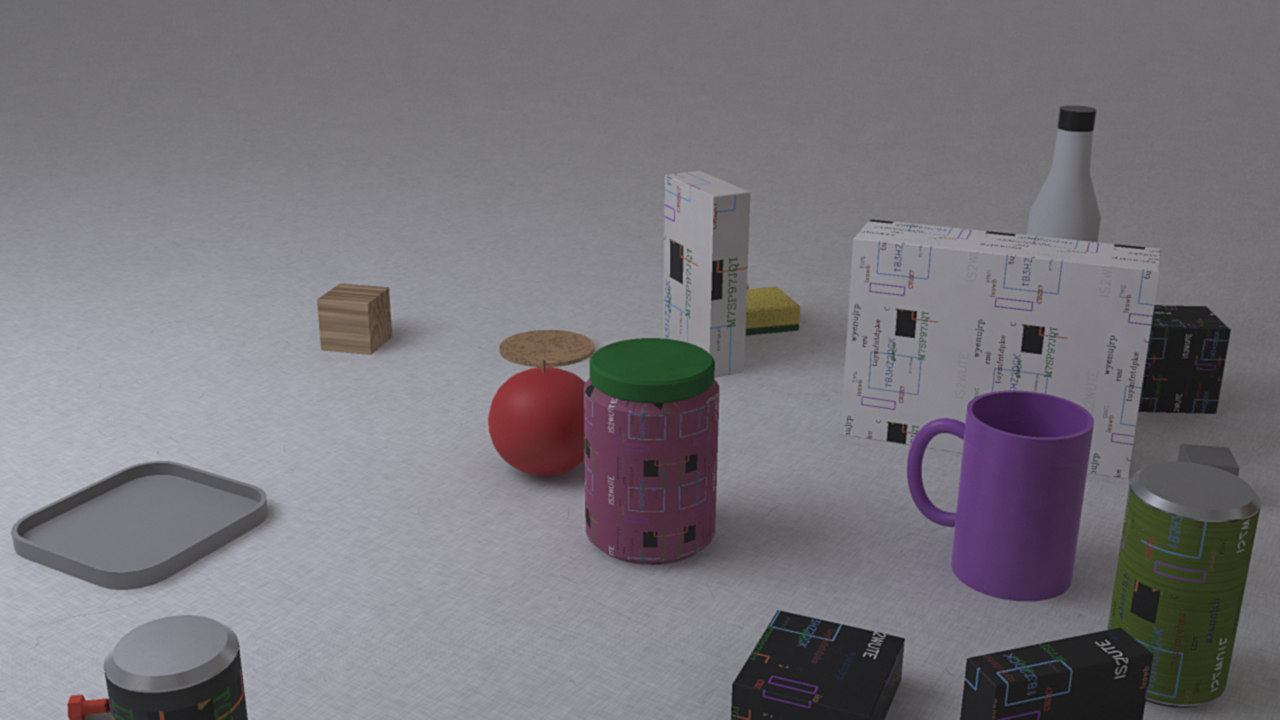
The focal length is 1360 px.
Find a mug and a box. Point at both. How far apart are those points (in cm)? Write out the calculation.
Mug: at (1013, 492), depth ≈ 82.4 cm
Box: at (1184, 361), depth ≈ 111.0 cm
Difference in the image plane ≈ 23.3 cm
Depth difference = 111.0 - 82.4 = 28.6 cm
Straight-line distance = √(difference in the image plane² + depth difference²) = √(23.3² + 28.6²) = 36.9 cm
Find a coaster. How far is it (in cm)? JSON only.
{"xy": [546, 347], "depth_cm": 125.0}
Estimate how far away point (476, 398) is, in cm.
114.6
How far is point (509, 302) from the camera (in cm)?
138.1
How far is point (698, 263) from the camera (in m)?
1.173
